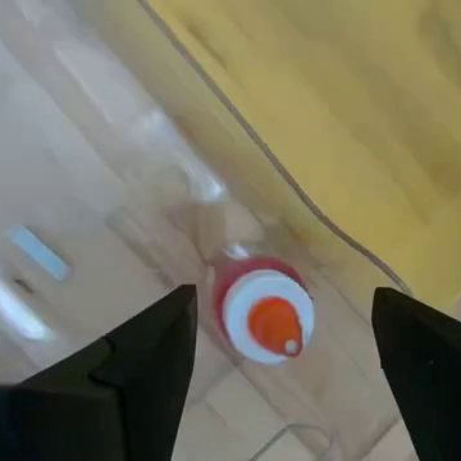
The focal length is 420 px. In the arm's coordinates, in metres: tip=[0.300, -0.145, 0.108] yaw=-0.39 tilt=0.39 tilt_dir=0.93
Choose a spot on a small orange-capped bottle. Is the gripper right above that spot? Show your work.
Small orange-capped bottle: pixel (266, 311)
Spot straight below the gripper: (279, 296)
Gap right in the image: about -0.004 m
Gap up in the image: about -0.004 m
Image right, in the arm's axes = (cos(yaw), sin(yaw)) = (cos(-0.39), sin(-0.39)) = (0.925, -0.380)
Image up, in the arm's axes = (-sin(yaw), cos(yaw)) = (0.380, 0.925)
Move = gap right * image right + gap up * image up = -0.004 * (0.925, -0.380) + (-0.004) * (0.380, 0.925) = (-0.005, -0.002) m
New position = tip + move = (0.300, -0.145) + (-0.005, -0.002) = (0.295, -0.147) m
Length of the move = sqrt((-0.005)^2 + (-0.002)^2) = 0.005 m
Lined up (within 0.02 m)? 0.005 < 0.02, so yes
